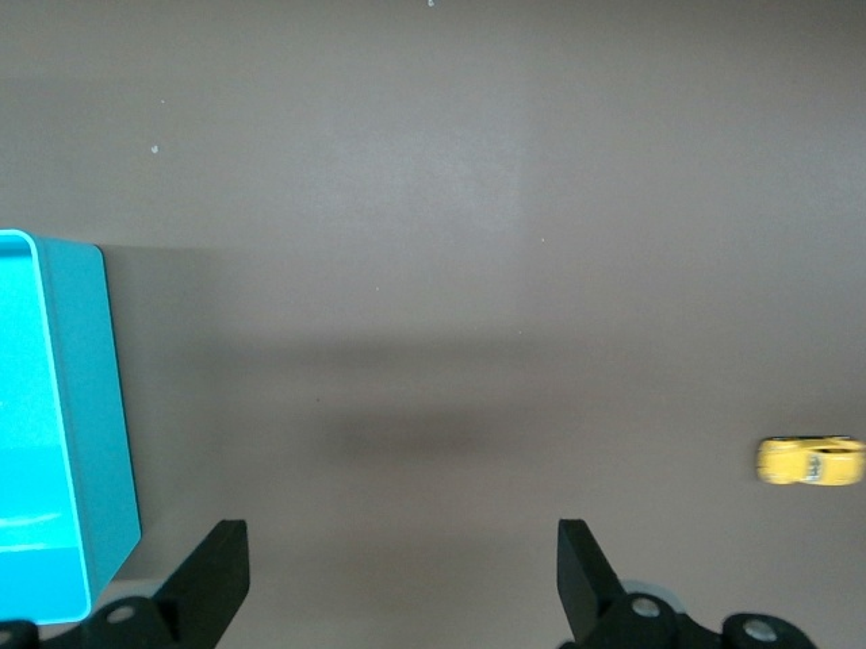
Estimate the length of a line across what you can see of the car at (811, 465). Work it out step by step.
Real size ~ 4.7 cm
Opposite edges: (811, 437), (811, 483)
Size in the image = 483 - 437 = 46 px
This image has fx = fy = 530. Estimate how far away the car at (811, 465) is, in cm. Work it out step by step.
Depth = focal length * real size / size in the image = 530 * 4.7 / 46 = 54.2 cm
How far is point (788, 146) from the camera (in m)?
0.487
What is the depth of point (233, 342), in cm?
49.9
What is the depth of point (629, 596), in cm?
10.9
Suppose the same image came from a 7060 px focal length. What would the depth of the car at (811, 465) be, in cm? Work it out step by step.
Depth = focal length * real size / size in the image = 7060 * 4.7 / 46 = 721.3 cm
